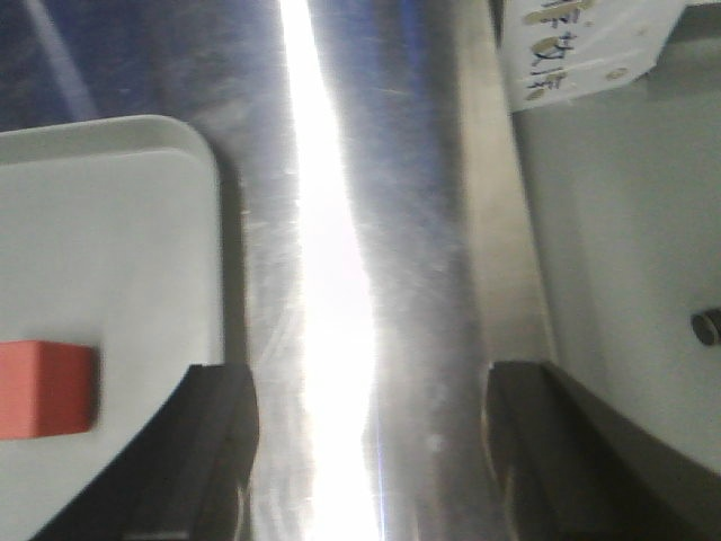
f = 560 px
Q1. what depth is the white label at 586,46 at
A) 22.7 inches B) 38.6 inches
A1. B

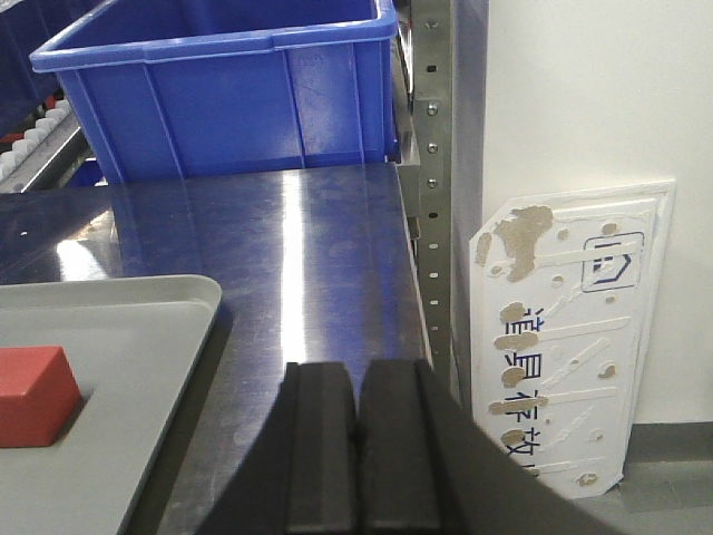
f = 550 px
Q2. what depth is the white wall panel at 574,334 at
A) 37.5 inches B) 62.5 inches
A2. A

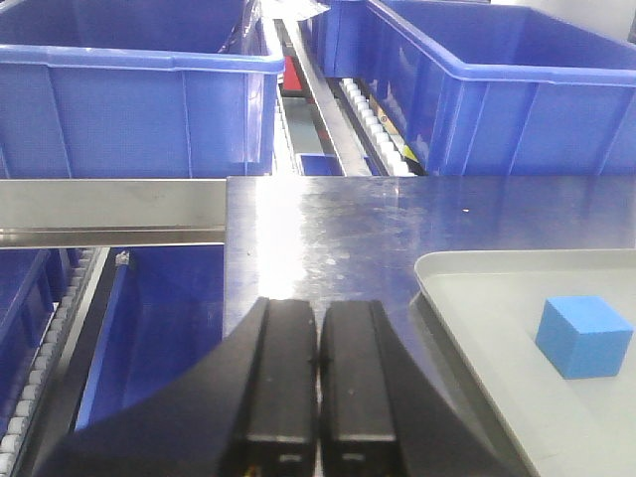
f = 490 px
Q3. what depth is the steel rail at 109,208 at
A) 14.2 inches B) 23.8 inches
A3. B

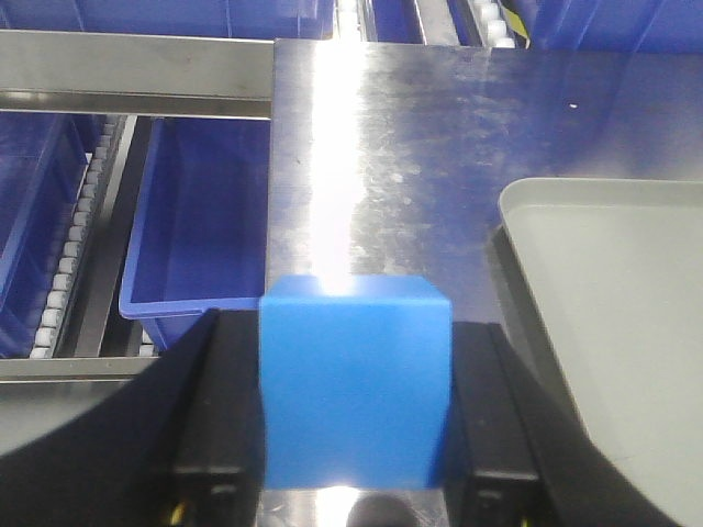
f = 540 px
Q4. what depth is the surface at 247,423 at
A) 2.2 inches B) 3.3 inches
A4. B

